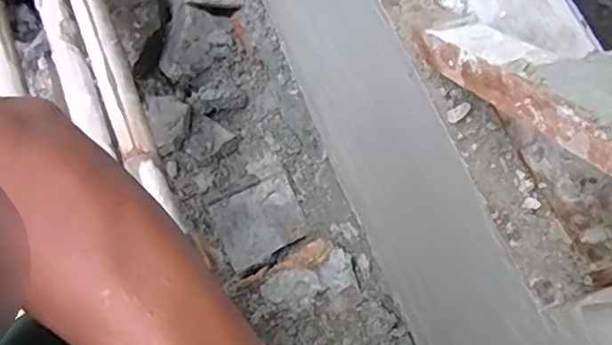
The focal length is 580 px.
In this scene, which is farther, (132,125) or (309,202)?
(309,202)

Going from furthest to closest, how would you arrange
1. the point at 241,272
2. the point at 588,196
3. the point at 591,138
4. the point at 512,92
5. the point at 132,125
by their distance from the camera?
the point at 241,272
the point at 132,125
the point at 588,196
the point at 512,92
the point at 591,138

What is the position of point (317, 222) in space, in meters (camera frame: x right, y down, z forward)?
(0.018, 0.082, 0.950)

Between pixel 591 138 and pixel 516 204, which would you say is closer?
pixel 591 138

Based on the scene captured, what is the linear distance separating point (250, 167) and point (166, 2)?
1.067 ft

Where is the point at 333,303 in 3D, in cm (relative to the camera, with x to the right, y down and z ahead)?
(4.1, 19.8, 88.1)

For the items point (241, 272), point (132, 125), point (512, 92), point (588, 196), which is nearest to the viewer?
point (512, 92)

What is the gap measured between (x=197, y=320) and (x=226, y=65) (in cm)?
86.3

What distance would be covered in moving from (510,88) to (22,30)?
116.3cm

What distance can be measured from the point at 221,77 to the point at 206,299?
33.70 inches

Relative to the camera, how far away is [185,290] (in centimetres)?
22.0

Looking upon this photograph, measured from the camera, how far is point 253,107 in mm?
1029

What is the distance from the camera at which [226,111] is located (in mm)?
1041

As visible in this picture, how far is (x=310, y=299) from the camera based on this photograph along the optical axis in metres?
0.889

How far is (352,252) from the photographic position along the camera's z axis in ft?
2.910

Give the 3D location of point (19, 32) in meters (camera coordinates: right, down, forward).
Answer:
(-0.582, -0.284, 1.182)

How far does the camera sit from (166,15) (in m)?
1.032

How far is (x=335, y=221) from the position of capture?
2.994 feet

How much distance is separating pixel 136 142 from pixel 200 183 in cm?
31.1

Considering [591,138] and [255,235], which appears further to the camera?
[255,235]

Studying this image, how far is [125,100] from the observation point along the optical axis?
2.417ft

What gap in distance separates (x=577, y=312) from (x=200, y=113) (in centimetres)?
83.2

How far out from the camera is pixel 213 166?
1.028 metres
